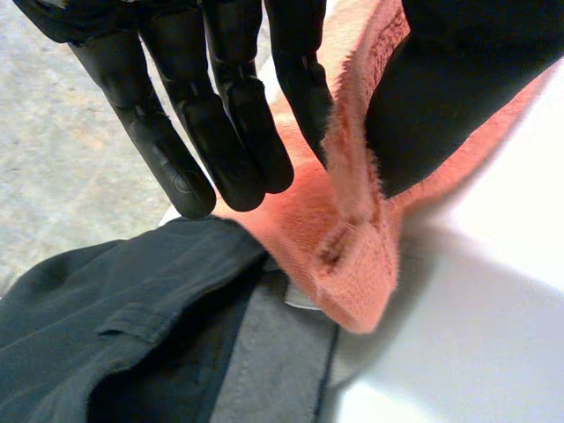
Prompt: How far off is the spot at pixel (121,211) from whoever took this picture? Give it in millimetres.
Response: 536

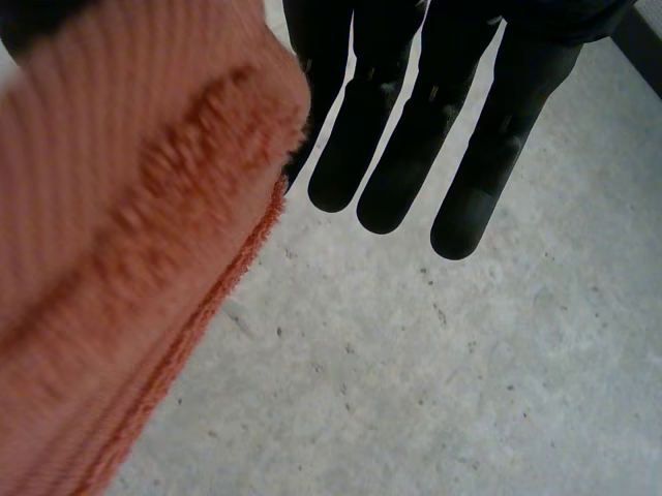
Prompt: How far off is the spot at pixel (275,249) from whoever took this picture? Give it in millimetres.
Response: 598

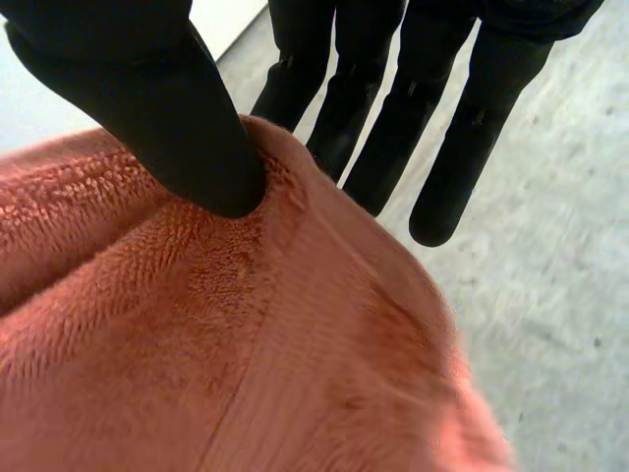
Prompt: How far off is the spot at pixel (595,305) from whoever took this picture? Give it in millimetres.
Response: 561

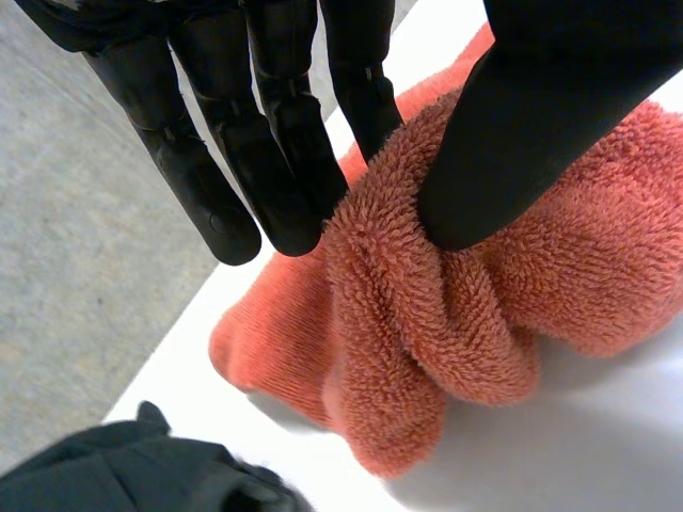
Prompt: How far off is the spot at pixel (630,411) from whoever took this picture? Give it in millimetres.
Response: 128

